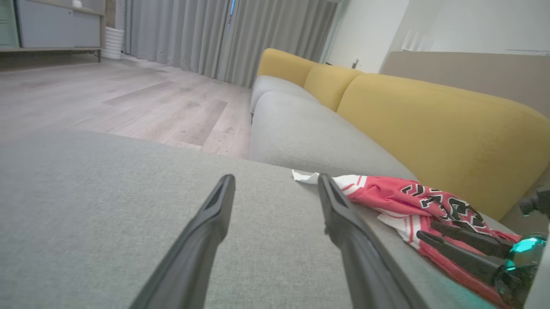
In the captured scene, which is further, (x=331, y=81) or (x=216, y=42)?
(x=216, y=42)

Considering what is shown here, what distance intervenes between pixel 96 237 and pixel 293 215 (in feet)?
0.68

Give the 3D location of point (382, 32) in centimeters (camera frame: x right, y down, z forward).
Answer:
(92.9, -113.8, 177.7)

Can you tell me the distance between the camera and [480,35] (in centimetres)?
121.9

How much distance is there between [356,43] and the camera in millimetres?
2204

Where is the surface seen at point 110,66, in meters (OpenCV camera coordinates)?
(-1.774, -1.059, 2.198)

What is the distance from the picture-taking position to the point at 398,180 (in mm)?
330

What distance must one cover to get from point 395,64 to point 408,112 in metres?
0.88

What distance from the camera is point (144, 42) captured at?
3009mm

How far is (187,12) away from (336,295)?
12.434 ft

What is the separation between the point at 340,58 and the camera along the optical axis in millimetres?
2557

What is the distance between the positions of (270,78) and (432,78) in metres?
1.48

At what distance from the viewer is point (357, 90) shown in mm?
1404

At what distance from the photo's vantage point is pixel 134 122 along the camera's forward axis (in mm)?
1220

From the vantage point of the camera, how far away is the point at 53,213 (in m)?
0.19

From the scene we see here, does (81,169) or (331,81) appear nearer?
(81,169)

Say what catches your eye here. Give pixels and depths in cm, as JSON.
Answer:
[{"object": "wood floor", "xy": [129, 98], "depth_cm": 151.6}]

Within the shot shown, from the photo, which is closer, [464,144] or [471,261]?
[471,261]
